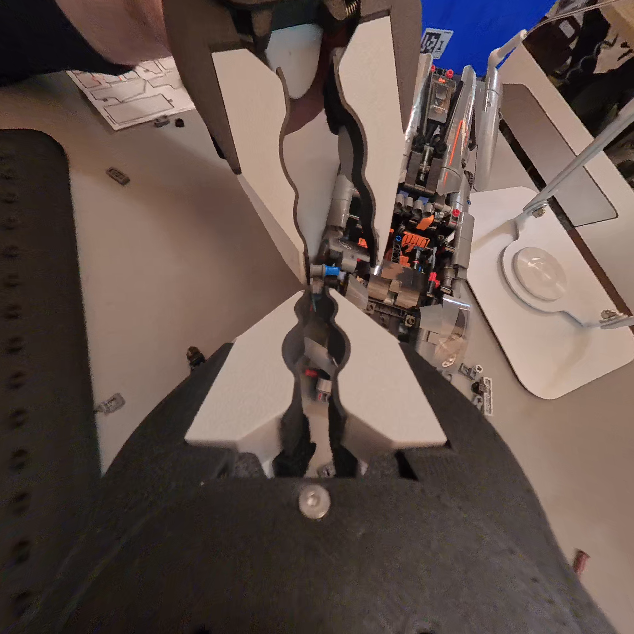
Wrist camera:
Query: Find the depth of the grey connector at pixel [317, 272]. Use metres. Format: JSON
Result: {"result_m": 0.143}
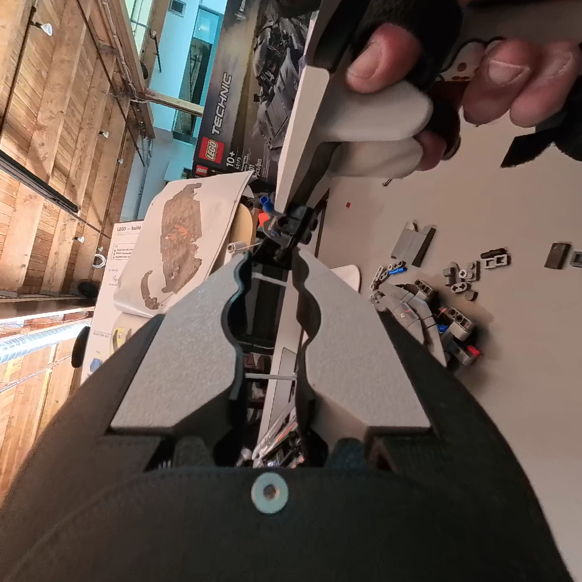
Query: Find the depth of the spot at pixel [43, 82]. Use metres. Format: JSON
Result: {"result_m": 3.807}
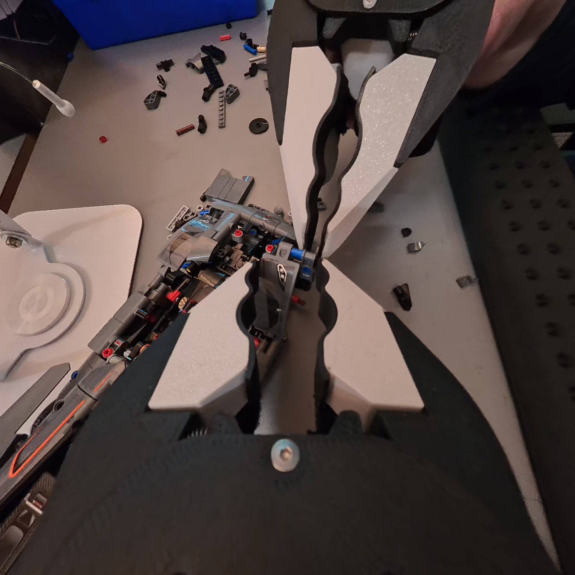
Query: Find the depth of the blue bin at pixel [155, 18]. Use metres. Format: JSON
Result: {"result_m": 0.352}
